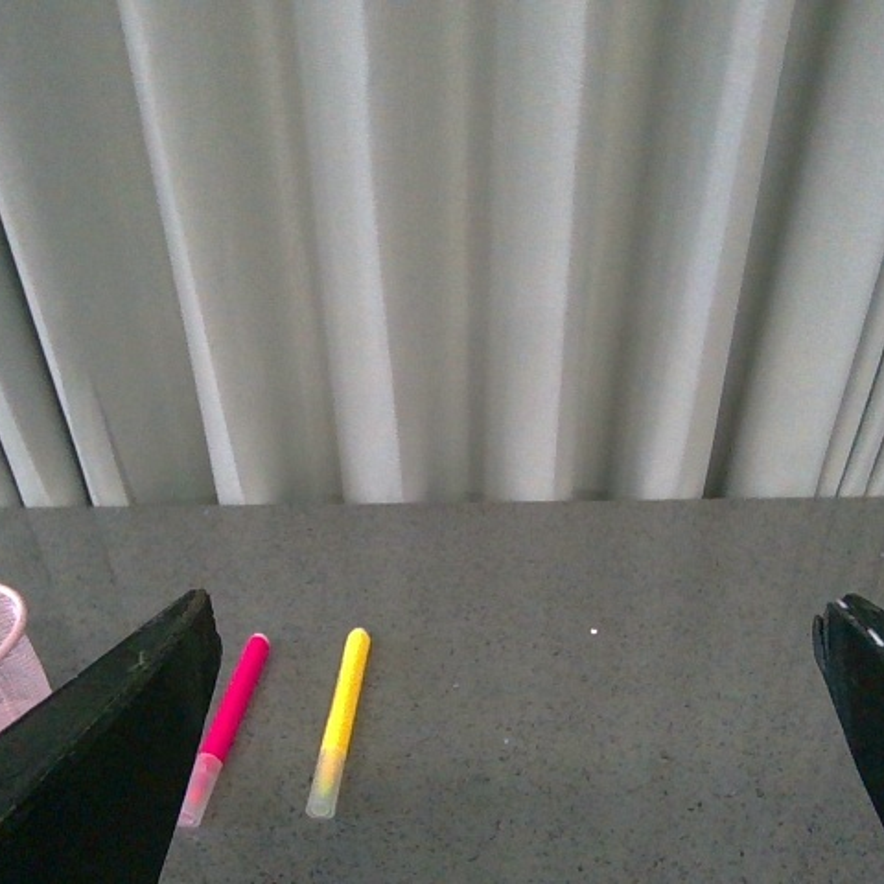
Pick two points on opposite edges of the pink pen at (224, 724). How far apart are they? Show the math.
Physical size ≈ 12.9 cm
Opposite edges: (183, 825), (262, 636)
Apparent size = √((262 - 183)² + (825 - 636)²) = 205 px
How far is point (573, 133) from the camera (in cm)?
49.2
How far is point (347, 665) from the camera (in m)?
0.471
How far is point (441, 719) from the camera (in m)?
0.445
